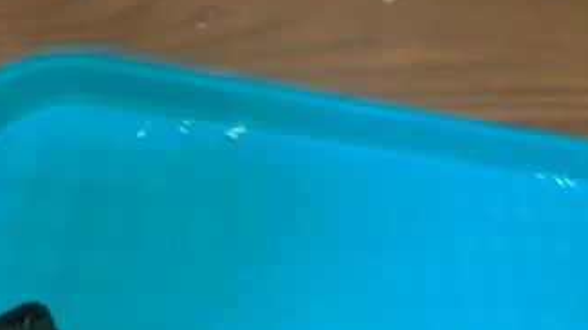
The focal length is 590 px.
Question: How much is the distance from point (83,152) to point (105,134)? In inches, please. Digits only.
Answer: 0.4

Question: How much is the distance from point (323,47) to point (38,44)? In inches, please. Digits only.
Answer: 5.2

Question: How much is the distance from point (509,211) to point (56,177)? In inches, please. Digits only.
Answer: 7.8

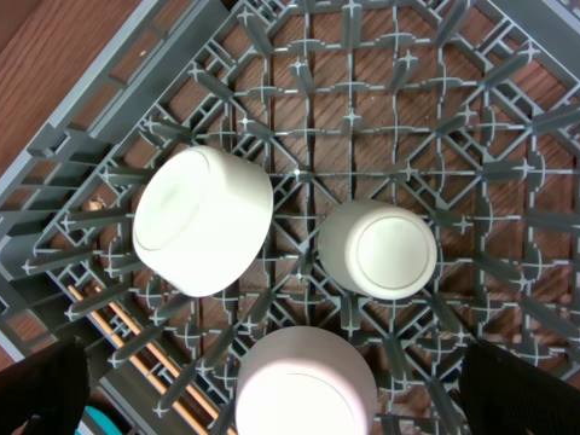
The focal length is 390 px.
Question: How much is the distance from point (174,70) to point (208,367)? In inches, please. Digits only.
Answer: 10.5

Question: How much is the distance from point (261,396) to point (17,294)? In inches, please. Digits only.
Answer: 9.7

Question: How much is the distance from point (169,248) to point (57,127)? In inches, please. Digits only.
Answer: 5.3

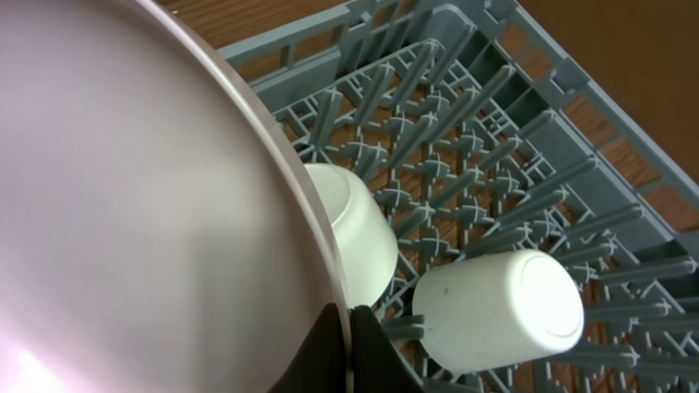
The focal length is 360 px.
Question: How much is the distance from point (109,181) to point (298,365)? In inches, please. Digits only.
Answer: 3.4

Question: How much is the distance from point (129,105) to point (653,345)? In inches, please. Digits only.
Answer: 18.8

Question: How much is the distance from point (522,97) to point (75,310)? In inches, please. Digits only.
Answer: 16.0

